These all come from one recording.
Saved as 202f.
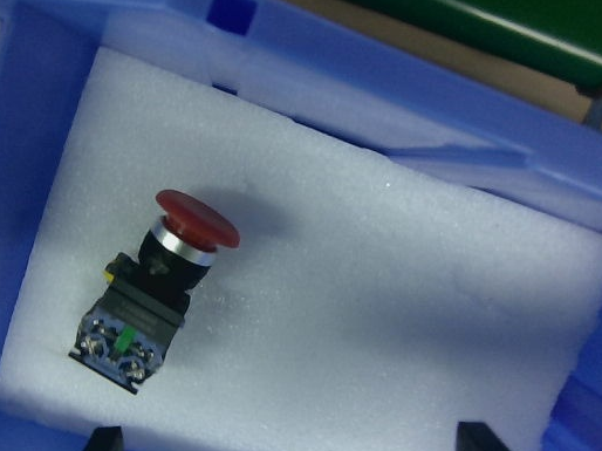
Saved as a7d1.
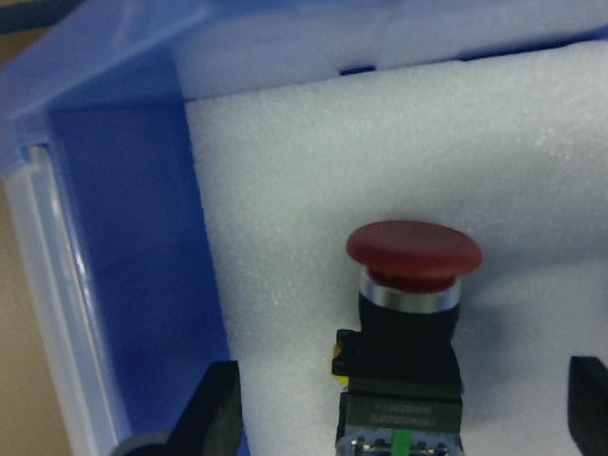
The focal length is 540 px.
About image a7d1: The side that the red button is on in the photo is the right.
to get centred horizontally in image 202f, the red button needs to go right.
